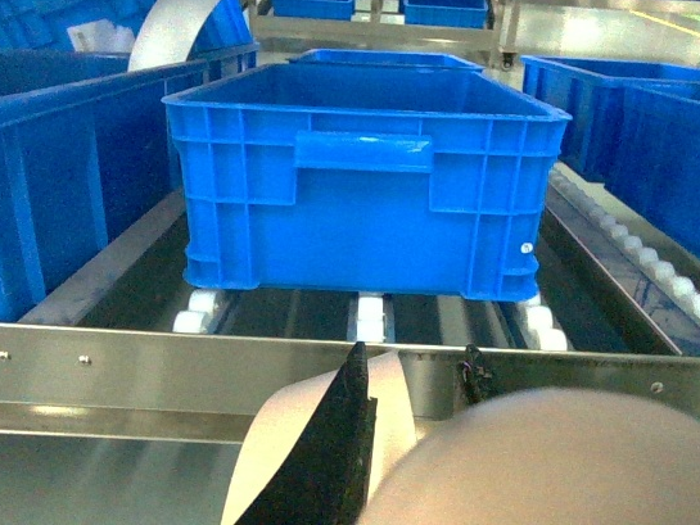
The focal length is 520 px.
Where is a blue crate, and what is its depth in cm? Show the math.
Position in the image: (334, 177)
Endpoints: (182, 171), (545, 188)
Apparent span = sqrt((545 - 182)^2 + (188 - 171)^2) = 363 px
True span ≈ 29.1 cm
Distance from the camera = focal length * true span / apparent span = 520 * 29.1 / 363 = 41.7 cm
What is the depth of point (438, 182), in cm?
40.6
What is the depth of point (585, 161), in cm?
86.0
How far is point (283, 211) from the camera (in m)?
0.420
